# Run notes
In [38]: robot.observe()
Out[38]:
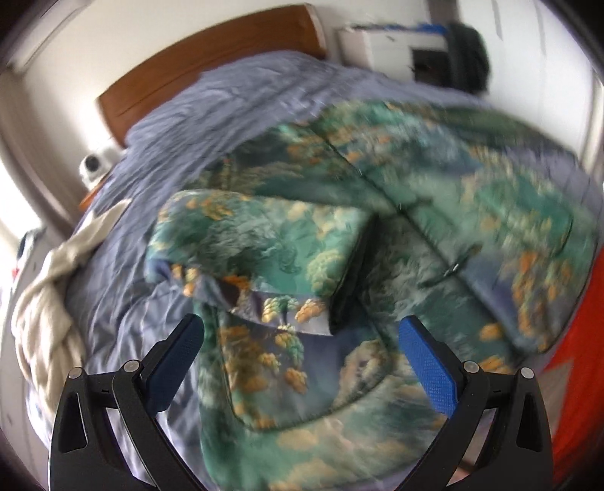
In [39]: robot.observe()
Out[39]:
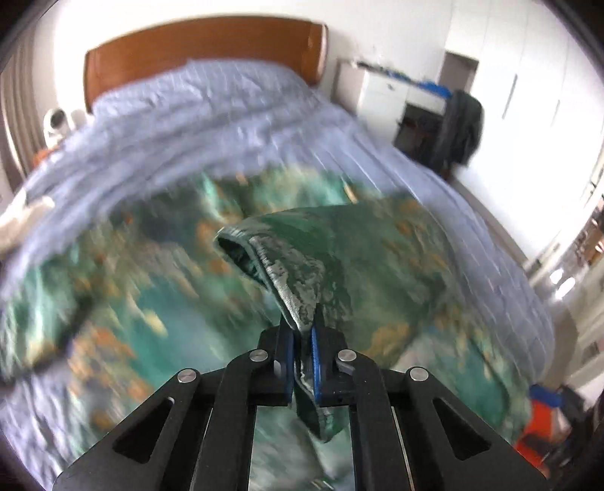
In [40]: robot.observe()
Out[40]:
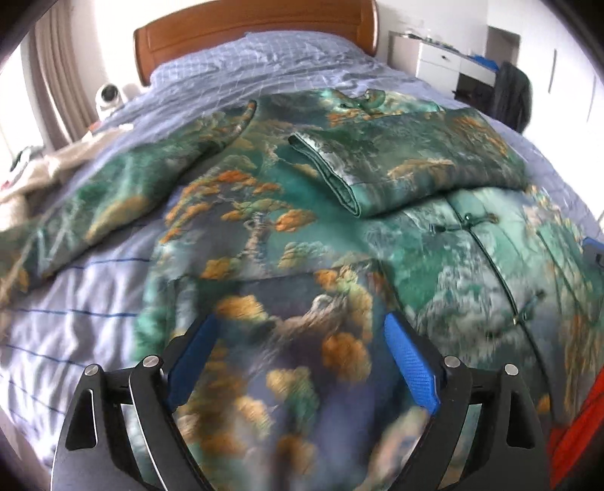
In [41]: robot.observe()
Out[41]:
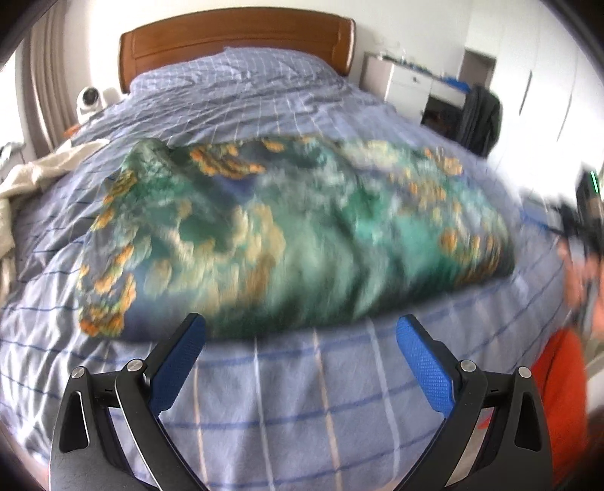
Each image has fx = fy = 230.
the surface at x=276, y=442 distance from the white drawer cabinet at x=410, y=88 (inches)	75.6
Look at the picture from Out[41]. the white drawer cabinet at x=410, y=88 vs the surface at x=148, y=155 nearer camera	surface at x=148, y=155
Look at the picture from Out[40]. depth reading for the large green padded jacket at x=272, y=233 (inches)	6.3
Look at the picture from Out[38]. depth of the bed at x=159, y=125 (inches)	41.3
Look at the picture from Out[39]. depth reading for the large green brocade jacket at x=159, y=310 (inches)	8.5
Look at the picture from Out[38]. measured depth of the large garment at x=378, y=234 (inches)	8.9
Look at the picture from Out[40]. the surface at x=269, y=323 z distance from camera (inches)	4.7
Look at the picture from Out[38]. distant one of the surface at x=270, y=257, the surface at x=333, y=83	surface at x=333, y=83
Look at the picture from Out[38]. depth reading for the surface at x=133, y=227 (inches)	15.2
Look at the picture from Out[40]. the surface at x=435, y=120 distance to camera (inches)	10.5
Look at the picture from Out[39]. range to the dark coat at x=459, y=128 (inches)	50.8
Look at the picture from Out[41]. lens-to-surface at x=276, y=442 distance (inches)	4.6
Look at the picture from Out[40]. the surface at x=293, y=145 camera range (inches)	8.9
